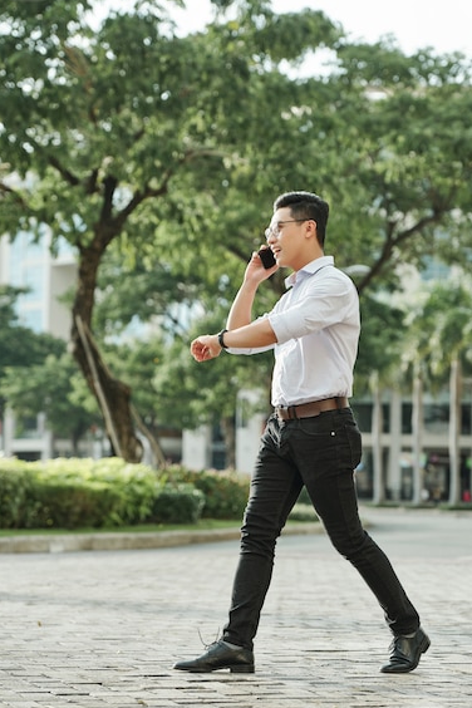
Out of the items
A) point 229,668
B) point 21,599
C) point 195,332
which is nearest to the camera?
point 229,668

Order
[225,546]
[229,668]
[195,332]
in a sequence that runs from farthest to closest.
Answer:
1. [195,332]
2. [225,546]
3. [229,668]

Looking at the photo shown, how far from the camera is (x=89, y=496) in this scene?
20.1 m

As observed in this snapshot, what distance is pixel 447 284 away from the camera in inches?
2457

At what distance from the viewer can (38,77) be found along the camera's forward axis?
18.4 meters

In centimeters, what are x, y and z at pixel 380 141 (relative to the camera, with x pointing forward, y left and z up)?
(2601, -271, 398)

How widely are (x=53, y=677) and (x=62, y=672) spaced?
17cm

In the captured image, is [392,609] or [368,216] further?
[368,216]

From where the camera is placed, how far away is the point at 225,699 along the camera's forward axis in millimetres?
4953

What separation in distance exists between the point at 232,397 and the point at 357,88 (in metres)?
23.0

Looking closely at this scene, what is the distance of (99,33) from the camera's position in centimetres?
1899

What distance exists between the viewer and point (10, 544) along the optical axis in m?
17.0

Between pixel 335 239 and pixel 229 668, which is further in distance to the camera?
pixel 335 239

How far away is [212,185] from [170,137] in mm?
2734

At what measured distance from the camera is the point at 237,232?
94.0 ft

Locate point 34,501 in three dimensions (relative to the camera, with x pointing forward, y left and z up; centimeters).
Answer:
(1947, 281, -206)

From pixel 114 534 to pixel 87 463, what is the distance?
2912 millimetres

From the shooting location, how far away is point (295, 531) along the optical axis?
1041 inches

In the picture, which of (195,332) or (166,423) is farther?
(166,423)

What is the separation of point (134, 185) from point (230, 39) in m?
2.87

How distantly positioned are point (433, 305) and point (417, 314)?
81cm

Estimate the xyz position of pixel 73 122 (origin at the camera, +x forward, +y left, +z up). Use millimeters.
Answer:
(19262, 2248, 3203)

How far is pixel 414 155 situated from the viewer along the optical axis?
25452 millimetres
